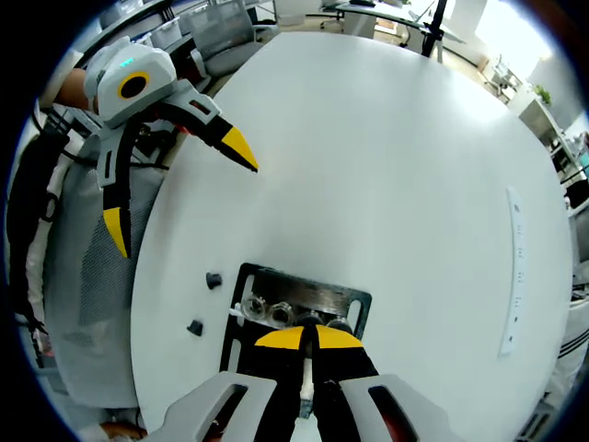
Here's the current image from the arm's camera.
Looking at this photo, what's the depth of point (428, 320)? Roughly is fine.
176 mm, roughly.

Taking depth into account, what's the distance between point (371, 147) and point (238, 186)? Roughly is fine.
They're about 178 mm apart.

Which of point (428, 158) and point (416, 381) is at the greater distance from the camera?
Point (428, 158) is deeper.

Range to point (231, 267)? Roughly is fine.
That's 204 mm.

